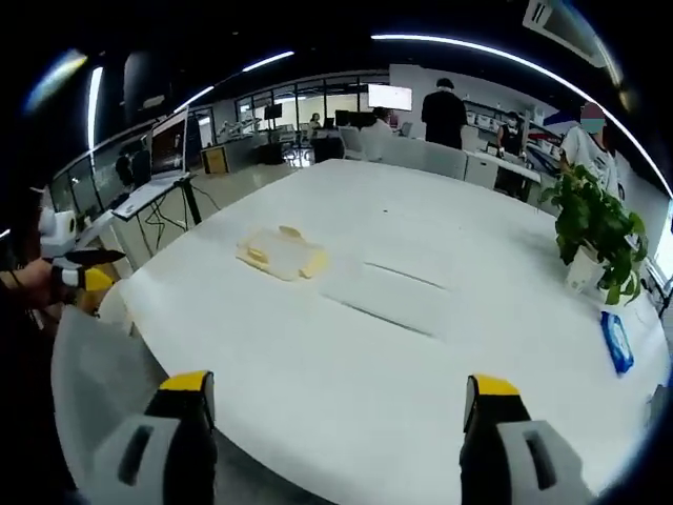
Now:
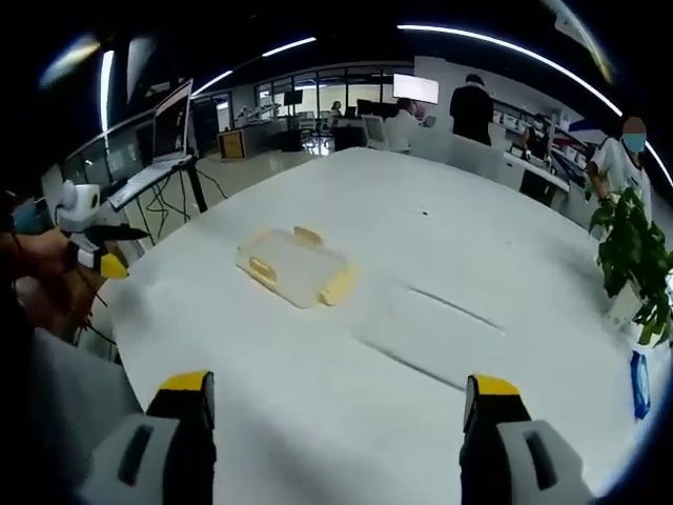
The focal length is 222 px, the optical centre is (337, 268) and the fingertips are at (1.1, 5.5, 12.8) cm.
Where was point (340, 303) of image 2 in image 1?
[316, 276]
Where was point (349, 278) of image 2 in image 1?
[324, 259]
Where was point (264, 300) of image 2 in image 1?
[257, 278]
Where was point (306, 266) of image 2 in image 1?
[290, 253]
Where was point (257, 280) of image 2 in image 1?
[252, 265]
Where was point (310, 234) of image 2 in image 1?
[292, 230]
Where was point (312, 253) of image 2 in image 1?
[295, 245]
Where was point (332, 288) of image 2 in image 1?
[311, 266]
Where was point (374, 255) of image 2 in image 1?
[344, 243]
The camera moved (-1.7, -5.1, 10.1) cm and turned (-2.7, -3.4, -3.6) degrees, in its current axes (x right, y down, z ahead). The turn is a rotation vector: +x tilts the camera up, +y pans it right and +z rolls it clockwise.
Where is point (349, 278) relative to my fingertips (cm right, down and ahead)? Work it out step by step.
Match in image 1: (324, 259)
Lens distortion: small
With the camera's turn undone = (324, 259) rotated by (2.7, 3.4, 3.6) degrees = (338, 248)
Disparity in y = 248 - 278 = -30 px
Pixels from centre = 248 - 268 = -20 px
Depth = (focal length · move down - pixels from centre · move ahead) / disparity = (222 · (-5.1) - (-20) · 10.1) / (-30) = (-1132.2 - (-202)) / (-30) = -930.2 / (-30) = 31.0 cm
Right of the camera = (x - centre x) · depth / focal length = (349 - 337) · 31.0 / 222 = 1.7 cm
Down from the camera = (y - centre y) · depth / focal length = (278 - 268) · 31.0 / 222 = 1.4 cm
From the fingertips = (right, down, depth) - fingertips = (1.7, 1.4, 31.0) - (1.1, 5.5, 12.8) = (0.6, -4.1, 18.2) cm
Between the fingers? no
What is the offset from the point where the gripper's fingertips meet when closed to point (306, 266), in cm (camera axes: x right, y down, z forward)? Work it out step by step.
Match in image 1: (290, 253)
Lens distortion: small
With the camera's turn undone = (290, 253) rotated by (2.7, 3.4, 3.6) degrees = (305, 240)
Disparity in y = 240 - 266 = -26 px
Pixels from centre = 240 - 268 = -28 px
Depth = (focal length · move down - pixels from centre · move ahead) / disparity = (222 · (-5.1) - (-28) · 10.1) / (-26) = (-1132.2 - (-282.8)) / (-26) = -849.4 / (-26) = 32.7 cm
Right of the camera = (x - centre x) · depth / focal length = (306 - 337) · 32.7 / 222 = -4.6 cm
Down from the camera = (y - centre y) · depth / focal length = (266 - 268) · 32.7 / 222 = -0.3 cm
From the fingertips = (right, down, depth) - fingertips = (-4.6, -0.3, 32.7) - (1.1, 5.5, 12.8) = (-5.7, -5.8, 19.9) cm
Between the fingers? no
